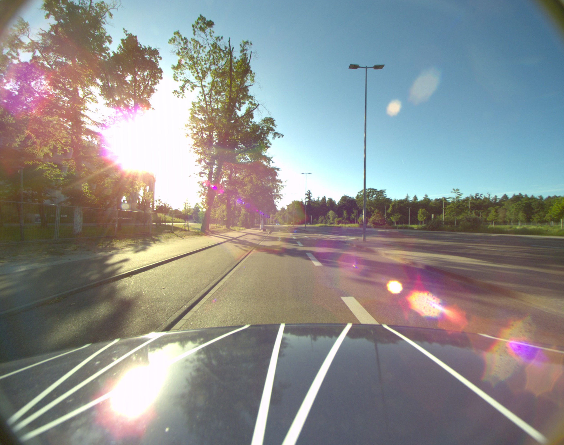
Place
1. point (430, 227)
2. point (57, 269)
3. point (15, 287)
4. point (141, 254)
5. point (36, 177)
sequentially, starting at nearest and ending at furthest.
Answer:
point (15, 287) → point (57, 269) → point (141, 254) → point (36, 177) → point (430, 227)

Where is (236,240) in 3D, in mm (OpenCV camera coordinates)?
(-3973, 1358, 16966)

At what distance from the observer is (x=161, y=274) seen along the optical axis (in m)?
6.16

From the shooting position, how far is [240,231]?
91.7 ft

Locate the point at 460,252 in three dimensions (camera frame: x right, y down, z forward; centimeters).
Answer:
(891, 139, 995)

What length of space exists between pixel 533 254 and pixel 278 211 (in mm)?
57861

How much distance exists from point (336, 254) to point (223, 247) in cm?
685

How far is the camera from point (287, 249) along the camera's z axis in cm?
1213

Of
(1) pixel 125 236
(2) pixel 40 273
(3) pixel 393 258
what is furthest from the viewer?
(1) pixel 125 236

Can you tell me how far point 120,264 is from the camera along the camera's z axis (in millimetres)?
6784

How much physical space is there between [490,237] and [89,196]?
3330cm

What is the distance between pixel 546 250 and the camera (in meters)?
9.91

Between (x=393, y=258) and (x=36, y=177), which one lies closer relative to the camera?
(x=393, y=258)

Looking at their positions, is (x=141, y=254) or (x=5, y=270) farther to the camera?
(x=141, y=254)

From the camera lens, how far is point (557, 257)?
8.26 m

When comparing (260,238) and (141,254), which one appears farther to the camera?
(260,238)

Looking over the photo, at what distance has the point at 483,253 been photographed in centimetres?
942

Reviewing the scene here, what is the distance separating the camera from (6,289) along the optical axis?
167 inches

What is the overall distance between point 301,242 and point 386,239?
7392 millimetres

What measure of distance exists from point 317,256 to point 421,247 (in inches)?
286

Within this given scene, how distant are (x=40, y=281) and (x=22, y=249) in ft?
23.0

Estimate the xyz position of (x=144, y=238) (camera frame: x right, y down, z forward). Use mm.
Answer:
(-10242, 1054, 14662)

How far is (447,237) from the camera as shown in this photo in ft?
60.2
